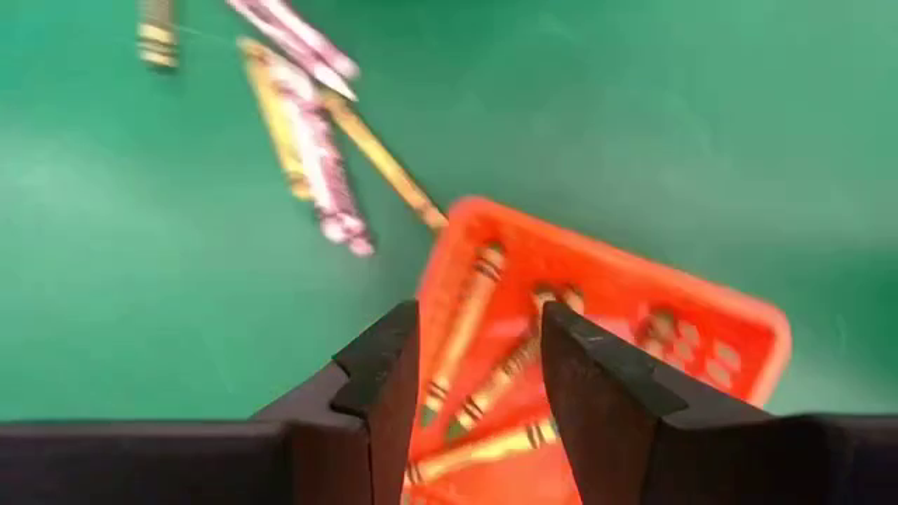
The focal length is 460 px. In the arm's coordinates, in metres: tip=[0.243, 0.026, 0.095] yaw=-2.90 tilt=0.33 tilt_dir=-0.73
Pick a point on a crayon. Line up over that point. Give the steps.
Crayon: pixel (491, 260)
Spot straight below the gripper: (511, 272)
Error right in the image ≈ -0.008 m
Error up in the image ≈ 0.006 m
Image right, in the arm's axes = (cos(yaw), sin(yaw)) = (cos(-2.90), sin(-2.90)) = (-0.971, -0.239)
Image up, in the arm's axes = (-sin(yaw), cos(yaw)) = (0.239, -0.971)
Move = error right * image right + error up * image up = -0.008 * (-0.971, -0.239) + 0.006 * (0.239, -0.971) = (0.009, -0.004) m
New position = tip + move = (0.243, 0.026) + (0.009, -0.004) = (0.252, 0.022) m
Length of the move = sqrt(0.009^2 + (-0.004)^2) = 0.010 m
Already lined up (within 0.02 m)? 0.010 < 0.02, so yes
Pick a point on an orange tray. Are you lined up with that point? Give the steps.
Orange tray: pixel (734, 330)
Spot straight below the gripper: (511, 272)
Error right in the image ≈ 0.080 m
Error up in the image ≈ -0.015 m
Image right, in the arm's axes = (cos(yaw), sin(yaw)) = (cos(-2.90), sin(-2.90)) = (-0.971, -0.239)
Image up, in the arm's axes = (-sin(yaw), cos(yaw)) = (0.239, -0.971)
Move = error right * image right + error up * image up = 0.080 * (-0.971, -0.239) + (-0.015) * (0.239, -0.971) = (-0.081, -0.005) m
New position = tip + move = (0.243, 0.026) + (-0.081, -0.005) = (0.162, 0.021) m
Length of the move = sqrt((-0.081)^2 + (-0.005)^2) = 0.081 m
Lined up (within 0.02 m)? 0.081 >= 0.02, so no
